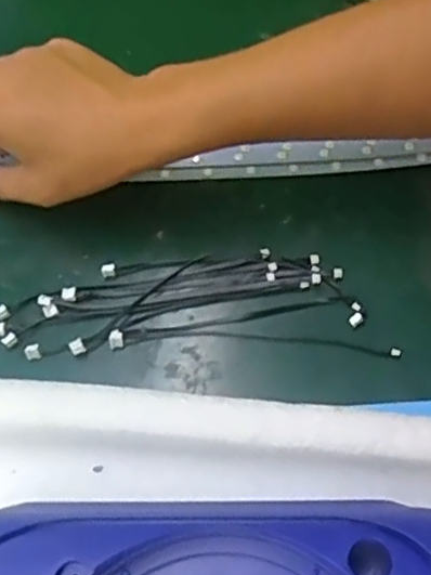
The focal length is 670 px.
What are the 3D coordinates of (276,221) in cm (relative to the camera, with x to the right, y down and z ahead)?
(3.9, -4.1, 41.3)

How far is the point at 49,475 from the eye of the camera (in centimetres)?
33.1

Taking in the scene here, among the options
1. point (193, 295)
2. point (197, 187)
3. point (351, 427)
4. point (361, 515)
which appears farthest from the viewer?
point (197, 187)

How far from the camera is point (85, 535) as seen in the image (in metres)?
0.275

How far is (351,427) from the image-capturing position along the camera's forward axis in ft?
0.999

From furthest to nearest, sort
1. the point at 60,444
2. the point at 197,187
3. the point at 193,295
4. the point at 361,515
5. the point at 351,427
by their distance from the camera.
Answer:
the point at 197,187 → the point at 193,295 → the point at 60,444 → the point at 351,427 → the point at 361,515

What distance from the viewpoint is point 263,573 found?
0.278 metres

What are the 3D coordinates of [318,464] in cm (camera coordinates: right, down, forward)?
(5.0, 8.4, 31.7)

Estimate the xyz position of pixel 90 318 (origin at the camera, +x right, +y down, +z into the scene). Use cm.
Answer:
(-7.1, 1.8, 39.0)

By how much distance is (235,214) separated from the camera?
41.9 centimetres

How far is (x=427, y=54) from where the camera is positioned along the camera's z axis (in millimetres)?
318

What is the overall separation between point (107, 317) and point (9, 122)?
0.389 feet

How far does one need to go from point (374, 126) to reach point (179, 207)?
0.135 meters

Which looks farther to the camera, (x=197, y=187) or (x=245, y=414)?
(x=197, y=187)

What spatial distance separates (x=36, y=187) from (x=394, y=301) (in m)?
0.217

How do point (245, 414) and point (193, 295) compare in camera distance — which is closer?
point (245, 414)

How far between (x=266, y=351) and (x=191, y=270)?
70mm

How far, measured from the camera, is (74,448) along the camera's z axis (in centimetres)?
33.6

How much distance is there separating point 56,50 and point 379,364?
10.16 inches

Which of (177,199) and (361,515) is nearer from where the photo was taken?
(361,515)

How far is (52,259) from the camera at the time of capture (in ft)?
1.360

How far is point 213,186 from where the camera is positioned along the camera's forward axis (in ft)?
1.419

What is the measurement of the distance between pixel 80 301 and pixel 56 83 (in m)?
0.122
